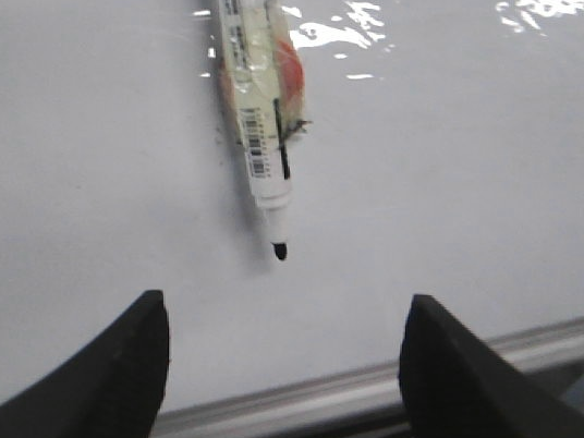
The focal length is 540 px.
Which direction along the image's vertical axis must the gripper shift to point at the marker at pixel (252, 82)? Tell me briefly.
Answer:
Direction: up.
Operator check: the marker at pixel (252, 82) left or right of TCP? Answer in a sentence.
Answer:
The answer is left.
Along the tool's pointing axis, how far past the tip is the marker at pixel (252, 82)? Roughly is fine. Tell me briefly.
Answer:
Around 8 cm forward.
